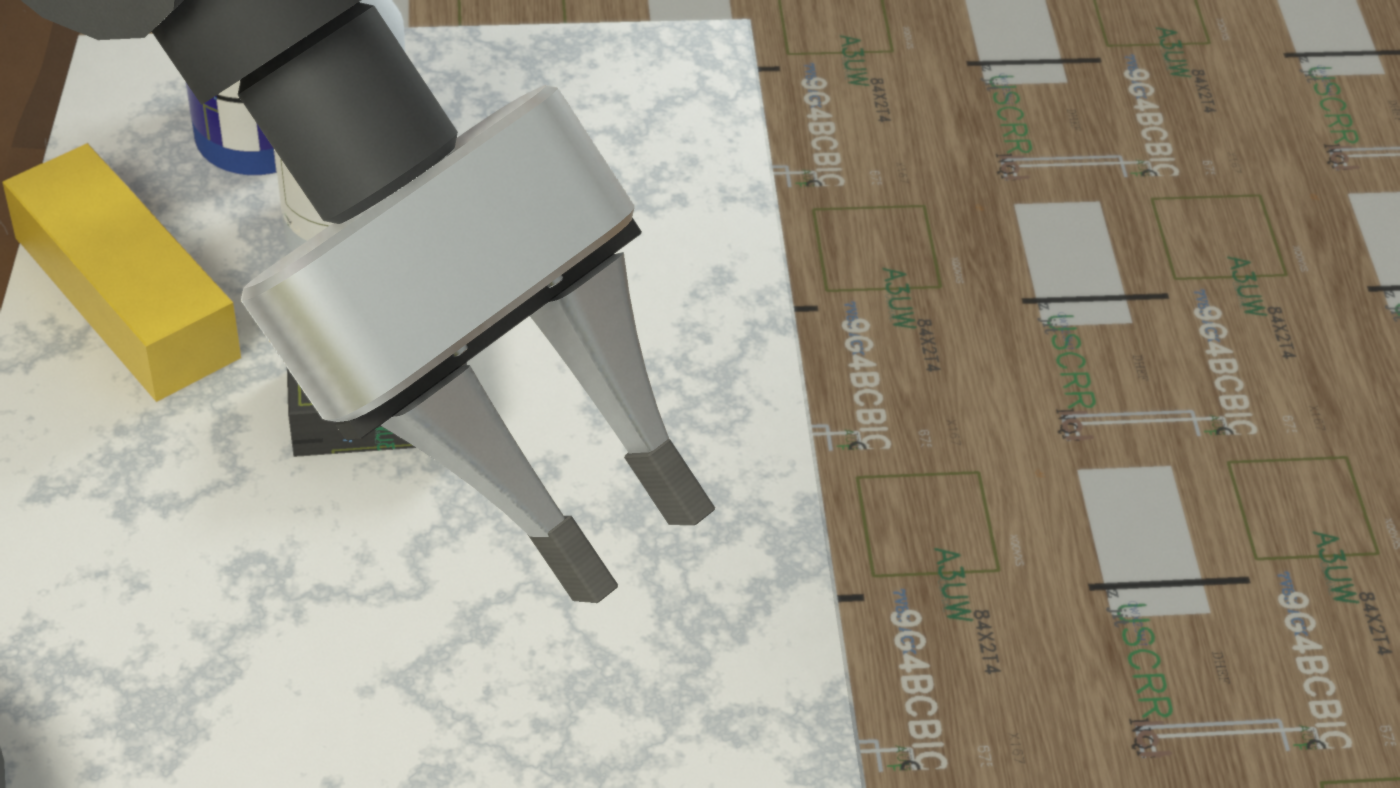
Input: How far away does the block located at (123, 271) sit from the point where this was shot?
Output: About 1016 mm from the camera.
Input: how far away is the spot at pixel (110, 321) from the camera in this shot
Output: Around 1015 mm.
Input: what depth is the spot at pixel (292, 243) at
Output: Its depth is about 1072 mm.
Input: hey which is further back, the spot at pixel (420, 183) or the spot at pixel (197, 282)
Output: The spot at pixel (197, 282) is farther.
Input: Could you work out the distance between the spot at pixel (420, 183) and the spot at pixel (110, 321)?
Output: Looks like 385 mm.
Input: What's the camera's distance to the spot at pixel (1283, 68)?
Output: 2362 mm or so.
